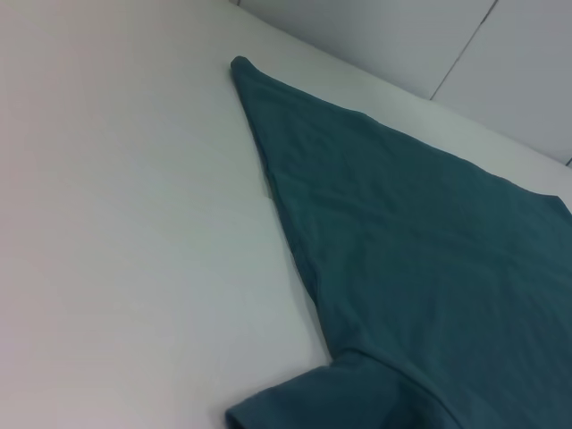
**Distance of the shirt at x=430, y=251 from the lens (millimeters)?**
approx. 442 millimeters

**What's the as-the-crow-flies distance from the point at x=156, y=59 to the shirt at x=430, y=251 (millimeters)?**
approx. 301 millimeters

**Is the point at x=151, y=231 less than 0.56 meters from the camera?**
yes

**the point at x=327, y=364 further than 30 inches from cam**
no

